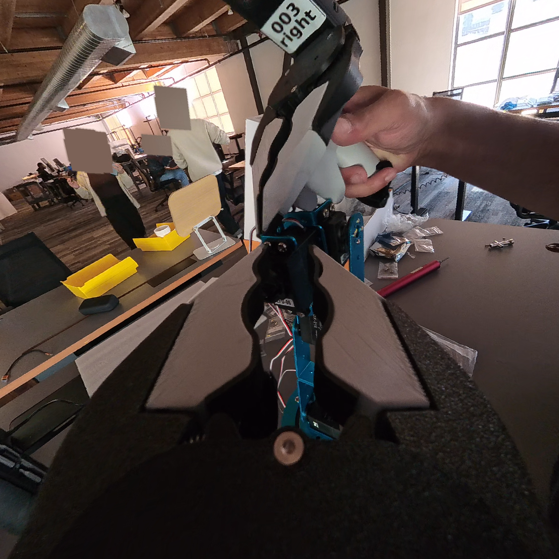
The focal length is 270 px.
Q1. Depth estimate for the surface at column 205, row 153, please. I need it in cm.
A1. Approx. 217.7 centimetres

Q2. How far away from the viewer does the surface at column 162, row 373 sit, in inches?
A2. Approx. 2.8 inches

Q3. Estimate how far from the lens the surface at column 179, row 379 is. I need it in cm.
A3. Approx. 7.0 centimetres

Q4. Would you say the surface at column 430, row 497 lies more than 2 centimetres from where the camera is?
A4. Yes

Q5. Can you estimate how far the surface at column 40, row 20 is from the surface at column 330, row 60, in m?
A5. Approx. 7.363 metres

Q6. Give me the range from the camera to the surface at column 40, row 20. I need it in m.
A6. Approx. 4.650 metres

